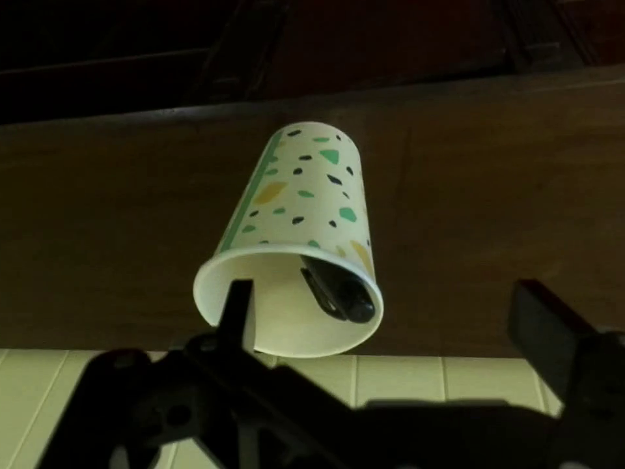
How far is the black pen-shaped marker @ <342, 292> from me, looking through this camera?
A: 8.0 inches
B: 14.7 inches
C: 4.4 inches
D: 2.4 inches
A
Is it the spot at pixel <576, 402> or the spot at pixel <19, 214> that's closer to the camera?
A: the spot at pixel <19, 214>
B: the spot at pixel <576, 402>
B
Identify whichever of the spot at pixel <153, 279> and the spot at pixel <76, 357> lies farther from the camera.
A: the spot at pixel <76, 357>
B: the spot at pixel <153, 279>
A
